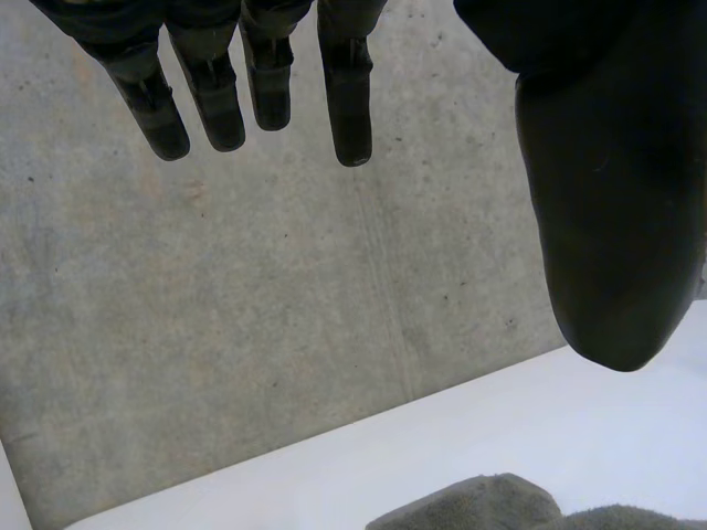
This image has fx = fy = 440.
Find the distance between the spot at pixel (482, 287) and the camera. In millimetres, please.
Around 749 millimetres.
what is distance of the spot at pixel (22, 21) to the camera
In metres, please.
Around 0.549 metres.
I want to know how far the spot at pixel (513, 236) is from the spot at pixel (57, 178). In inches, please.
Around 27.6 inches.
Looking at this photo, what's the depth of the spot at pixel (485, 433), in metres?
Around 0.580 metres.
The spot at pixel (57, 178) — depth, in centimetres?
Around 57.1 centimetres.
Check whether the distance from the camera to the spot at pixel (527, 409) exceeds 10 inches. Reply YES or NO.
YES.
